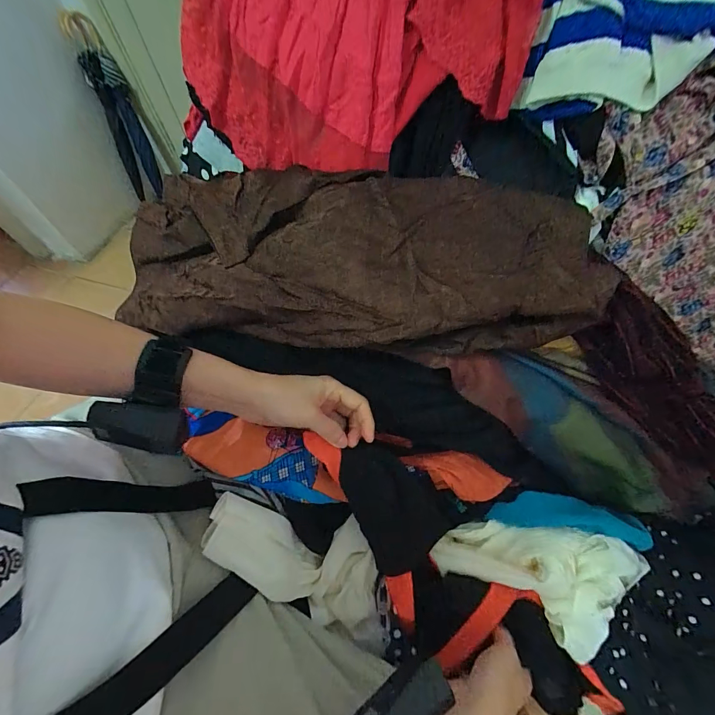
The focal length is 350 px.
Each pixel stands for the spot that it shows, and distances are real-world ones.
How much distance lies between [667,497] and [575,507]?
0.103m

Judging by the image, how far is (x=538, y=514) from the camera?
38.9cm

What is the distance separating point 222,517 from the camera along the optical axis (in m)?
0.355

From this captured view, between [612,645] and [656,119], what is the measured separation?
50.8cm

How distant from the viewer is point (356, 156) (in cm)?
39.7

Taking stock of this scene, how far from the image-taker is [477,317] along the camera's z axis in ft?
1.034

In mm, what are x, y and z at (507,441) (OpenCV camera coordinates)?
(159, 89, 377)

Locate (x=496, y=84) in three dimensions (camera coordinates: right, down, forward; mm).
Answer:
(141, -276, 359)

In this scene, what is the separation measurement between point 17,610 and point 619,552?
492 millimetres

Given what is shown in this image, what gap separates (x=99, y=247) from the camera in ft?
4.709

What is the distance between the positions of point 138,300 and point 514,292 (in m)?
0.414

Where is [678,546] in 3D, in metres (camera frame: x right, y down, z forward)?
(0.333, 0.196, 0.367)

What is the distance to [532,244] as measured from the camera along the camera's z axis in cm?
34.5

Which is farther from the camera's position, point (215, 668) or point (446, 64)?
point (446, 64)

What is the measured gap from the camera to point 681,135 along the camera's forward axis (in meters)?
0.347

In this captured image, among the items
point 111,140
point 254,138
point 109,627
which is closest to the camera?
point 109,627

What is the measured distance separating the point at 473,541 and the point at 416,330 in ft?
0.851

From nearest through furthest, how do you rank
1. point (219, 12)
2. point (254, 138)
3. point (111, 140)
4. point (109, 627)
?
point (109, 627) → point (219, 12) → point (254, 138) → point (111, 140)

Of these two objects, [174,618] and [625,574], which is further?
[625,574]

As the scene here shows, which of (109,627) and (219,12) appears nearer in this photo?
(109,627)

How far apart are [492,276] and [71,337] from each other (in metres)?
0.348

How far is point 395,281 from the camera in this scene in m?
0.323

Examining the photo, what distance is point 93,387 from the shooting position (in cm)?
28.5
